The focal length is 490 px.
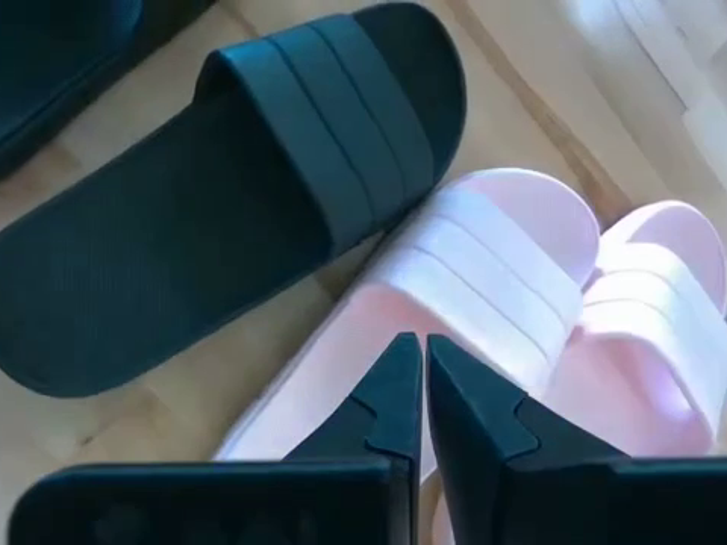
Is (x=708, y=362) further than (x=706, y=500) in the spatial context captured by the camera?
Yes

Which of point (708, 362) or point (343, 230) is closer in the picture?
point (343, 230)

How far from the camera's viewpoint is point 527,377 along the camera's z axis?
20.2cm

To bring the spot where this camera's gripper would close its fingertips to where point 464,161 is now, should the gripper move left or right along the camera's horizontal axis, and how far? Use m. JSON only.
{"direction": "right", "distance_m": 0.040}

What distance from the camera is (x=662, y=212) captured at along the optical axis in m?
0.281

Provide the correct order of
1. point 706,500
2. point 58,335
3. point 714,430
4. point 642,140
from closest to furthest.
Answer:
point 706,500 → point 58,335 → point 714,430 → point 642,140

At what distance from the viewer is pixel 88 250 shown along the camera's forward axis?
0.607ft

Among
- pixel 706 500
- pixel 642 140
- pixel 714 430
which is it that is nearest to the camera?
pixel 706 500

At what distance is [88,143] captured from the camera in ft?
0.717

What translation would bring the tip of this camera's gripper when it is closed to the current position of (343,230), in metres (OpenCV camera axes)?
(-0.024, -0.036, 0.094)

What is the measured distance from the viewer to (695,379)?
9.25 inches

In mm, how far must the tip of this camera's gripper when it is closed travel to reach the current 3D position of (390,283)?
96

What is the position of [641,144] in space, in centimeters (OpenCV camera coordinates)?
(18.2, -8.4, 31.4)

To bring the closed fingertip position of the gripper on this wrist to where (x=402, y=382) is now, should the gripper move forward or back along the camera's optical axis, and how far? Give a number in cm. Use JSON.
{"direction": "back", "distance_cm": 2.9}

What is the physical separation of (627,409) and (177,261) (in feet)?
0.776

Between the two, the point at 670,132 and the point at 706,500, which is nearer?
the point at 706,500

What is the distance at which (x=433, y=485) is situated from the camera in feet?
0.820

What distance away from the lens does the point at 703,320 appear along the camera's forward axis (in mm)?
249

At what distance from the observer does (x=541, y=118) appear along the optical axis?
0.958 feet

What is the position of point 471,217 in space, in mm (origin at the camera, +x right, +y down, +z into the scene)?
(50, -25, 224)

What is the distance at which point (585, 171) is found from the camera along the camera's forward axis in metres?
0.298

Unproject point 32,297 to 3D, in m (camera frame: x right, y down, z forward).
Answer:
(-0.116, 0.009, 0.178)

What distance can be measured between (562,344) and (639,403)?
77 mm

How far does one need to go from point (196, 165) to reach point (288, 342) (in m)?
0.089

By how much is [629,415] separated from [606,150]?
6.36 inches

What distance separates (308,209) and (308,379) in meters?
0.073

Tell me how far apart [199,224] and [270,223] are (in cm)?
2.8
